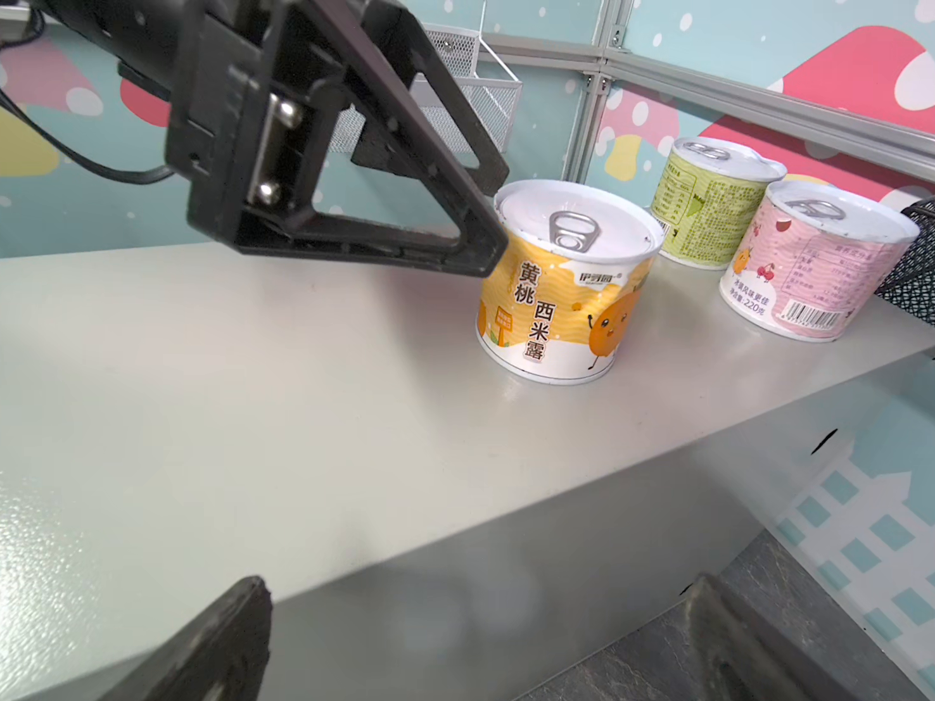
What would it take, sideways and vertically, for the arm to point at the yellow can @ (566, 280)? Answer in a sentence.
Lining up the fingers on the yellow can @ (566, 280) means moving them 1.5 in to the right and 1.5 in up.
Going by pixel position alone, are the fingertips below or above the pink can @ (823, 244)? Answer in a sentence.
In the photo, the fingertips are below the pink can @ (823, 244).
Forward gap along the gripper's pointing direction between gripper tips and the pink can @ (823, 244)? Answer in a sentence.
The axial distance from the jaws to the pink can @ (823, 244) is 6.4 in.
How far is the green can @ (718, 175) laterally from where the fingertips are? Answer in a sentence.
The side-to-side move that centers the gripper on the green can @ (718, 175) is 6.2 in to the right.
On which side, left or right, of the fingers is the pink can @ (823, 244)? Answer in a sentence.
To center on the pink can @ (823, 244), the arm must translate right.
